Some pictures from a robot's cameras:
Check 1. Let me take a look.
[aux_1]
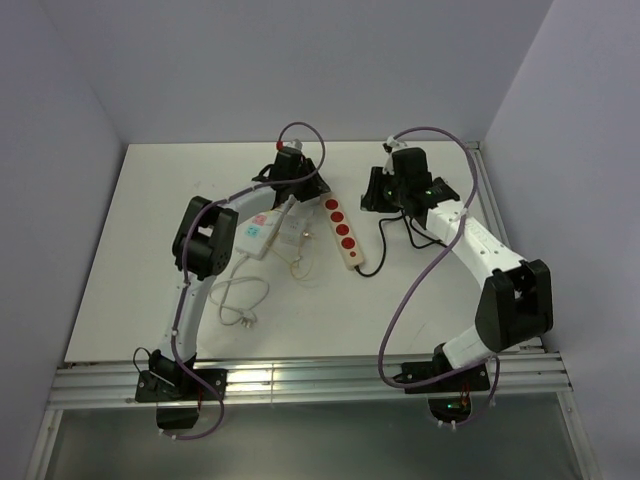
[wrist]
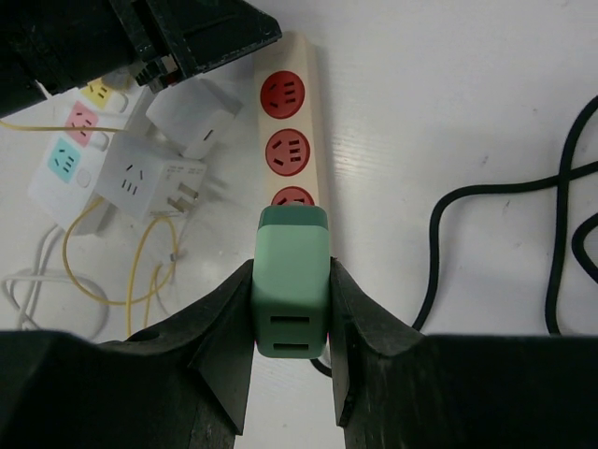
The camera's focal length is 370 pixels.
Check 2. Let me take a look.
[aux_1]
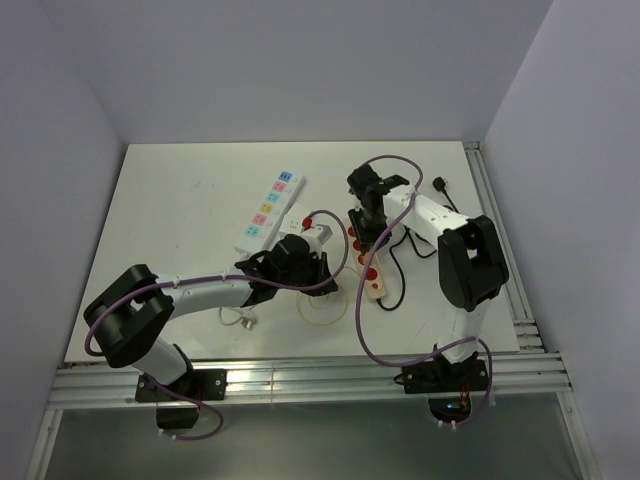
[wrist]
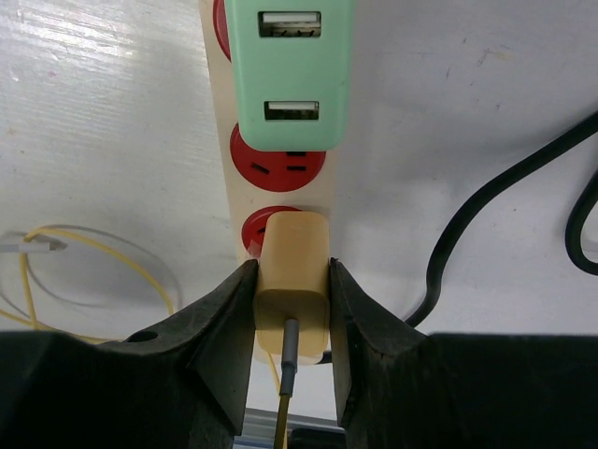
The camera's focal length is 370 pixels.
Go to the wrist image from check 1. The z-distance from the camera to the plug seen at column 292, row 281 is 120 millimeters.
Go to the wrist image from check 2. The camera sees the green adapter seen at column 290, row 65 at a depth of 77 millimeters.
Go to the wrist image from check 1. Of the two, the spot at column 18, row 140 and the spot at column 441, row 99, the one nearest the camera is the spot at column 441, row 99.
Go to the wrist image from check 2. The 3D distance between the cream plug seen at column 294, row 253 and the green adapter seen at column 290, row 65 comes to 73 millimeters.
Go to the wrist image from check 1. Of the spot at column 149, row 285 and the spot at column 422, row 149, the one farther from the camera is the spot at column 149, row 285.
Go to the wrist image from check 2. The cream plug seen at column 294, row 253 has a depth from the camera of 135 millimeters.
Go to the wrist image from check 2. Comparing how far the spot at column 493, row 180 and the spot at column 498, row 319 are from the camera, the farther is the spot at column 498, row 319.
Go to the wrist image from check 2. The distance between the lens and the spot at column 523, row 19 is 137 millimeters.
